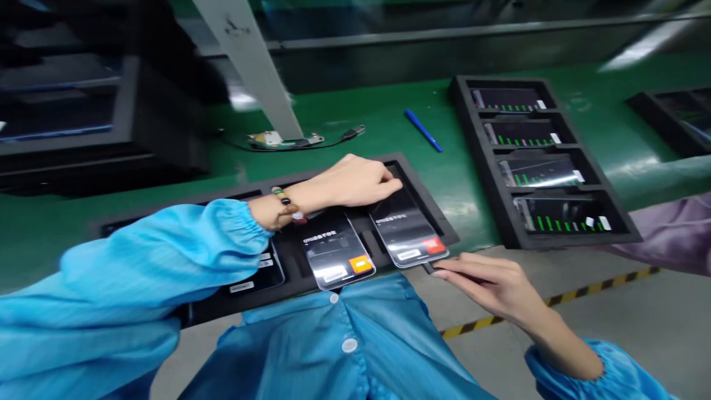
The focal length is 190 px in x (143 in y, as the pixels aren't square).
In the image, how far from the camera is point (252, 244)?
7.20 inches

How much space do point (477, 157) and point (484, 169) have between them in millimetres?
40

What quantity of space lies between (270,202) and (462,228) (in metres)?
0.304

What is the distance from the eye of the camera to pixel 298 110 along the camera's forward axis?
16.53 inches

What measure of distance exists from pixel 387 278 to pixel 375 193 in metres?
0.323

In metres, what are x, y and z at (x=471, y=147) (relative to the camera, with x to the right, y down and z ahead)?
(0.230, -0.138, 0.381)

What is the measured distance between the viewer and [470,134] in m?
0.383

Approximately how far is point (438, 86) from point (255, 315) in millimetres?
777

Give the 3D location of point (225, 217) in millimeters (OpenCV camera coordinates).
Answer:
(-115, 21, 174)

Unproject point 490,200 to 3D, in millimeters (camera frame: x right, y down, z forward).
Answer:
(242, 1, 340)

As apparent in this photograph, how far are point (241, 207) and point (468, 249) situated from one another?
33.3cm

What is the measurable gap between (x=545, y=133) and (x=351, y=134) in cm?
40.1

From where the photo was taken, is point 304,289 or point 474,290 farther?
point 304,289

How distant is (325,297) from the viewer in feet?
1.168

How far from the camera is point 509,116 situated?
16.24 inches

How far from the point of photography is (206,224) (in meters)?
0.152

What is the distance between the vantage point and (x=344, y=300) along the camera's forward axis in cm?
32.9

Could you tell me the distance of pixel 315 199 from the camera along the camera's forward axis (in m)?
0.205

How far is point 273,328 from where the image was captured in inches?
11.40
